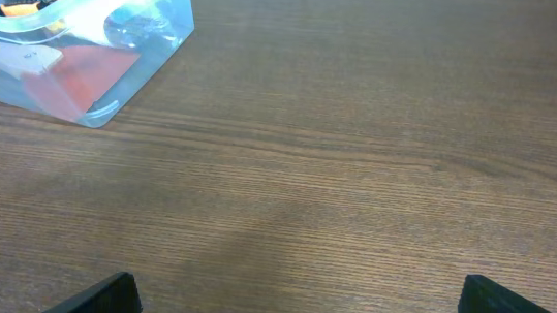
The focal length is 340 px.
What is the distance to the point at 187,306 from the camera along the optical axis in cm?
19.6

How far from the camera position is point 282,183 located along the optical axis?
9.81 inches

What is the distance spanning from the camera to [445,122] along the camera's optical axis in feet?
0.938

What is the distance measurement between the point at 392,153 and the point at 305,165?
0.234ft

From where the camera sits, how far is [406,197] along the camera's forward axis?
239 millimetres

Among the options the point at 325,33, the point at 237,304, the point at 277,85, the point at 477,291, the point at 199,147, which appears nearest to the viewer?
the point at 477,291

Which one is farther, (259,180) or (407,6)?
(407,6)

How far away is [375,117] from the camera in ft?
0.955

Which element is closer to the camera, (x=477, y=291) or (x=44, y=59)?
(x=477, y=291)

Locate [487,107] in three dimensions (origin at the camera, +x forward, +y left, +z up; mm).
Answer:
(297, -191, 44)

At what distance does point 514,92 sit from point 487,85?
0.98 inches

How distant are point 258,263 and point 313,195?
63 mm

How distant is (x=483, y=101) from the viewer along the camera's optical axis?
11.87 inches

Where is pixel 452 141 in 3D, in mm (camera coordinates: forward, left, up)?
(272, -145, 13)

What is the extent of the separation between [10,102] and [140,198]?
16.6 cm

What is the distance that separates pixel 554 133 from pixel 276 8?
0.318 meters

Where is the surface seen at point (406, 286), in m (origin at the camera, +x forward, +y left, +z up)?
(0.199, -0.079, -0.080)

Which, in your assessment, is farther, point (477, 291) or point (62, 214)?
point (62, 214)

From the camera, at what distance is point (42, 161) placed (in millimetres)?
266

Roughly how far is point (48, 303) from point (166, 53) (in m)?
0.241

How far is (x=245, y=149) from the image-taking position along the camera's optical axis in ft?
0.886

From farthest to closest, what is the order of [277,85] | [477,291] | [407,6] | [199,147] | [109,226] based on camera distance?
[407,6] → [277,85] → [199,147] → [109,226] → [477,291]

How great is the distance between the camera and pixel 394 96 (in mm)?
307
